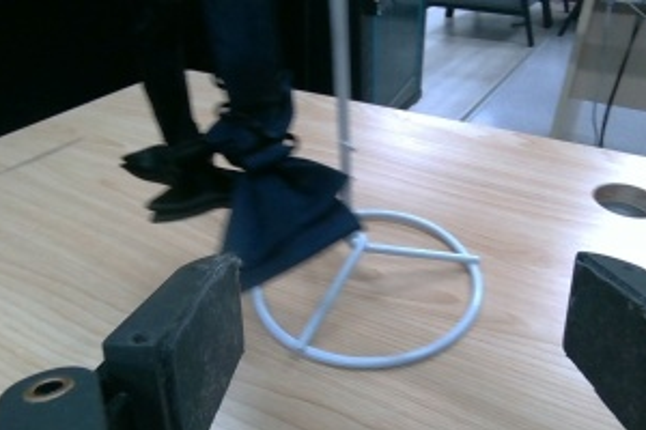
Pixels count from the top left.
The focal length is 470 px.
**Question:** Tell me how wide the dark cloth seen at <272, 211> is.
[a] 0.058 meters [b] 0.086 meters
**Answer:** a

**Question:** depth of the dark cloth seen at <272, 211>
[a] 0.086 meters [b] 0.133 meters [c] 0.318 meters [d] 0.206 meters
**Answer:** d

